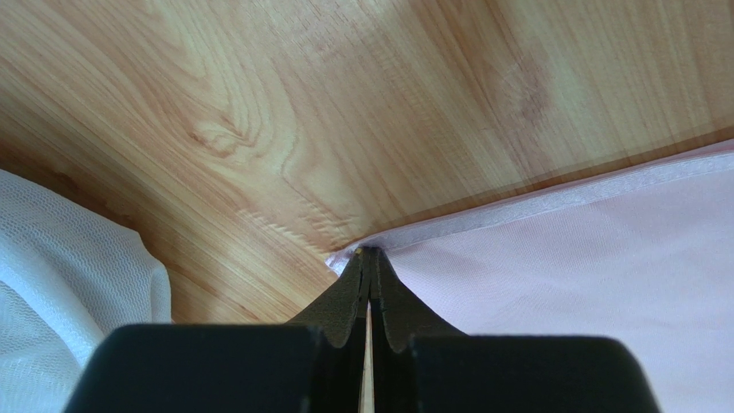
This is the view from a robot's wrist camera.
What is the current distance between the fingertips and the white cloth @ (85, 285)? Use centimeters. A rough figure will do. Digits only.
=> 10
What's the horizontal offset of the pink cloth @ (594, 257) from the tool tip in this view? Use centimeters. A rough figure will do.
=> 8 to the right
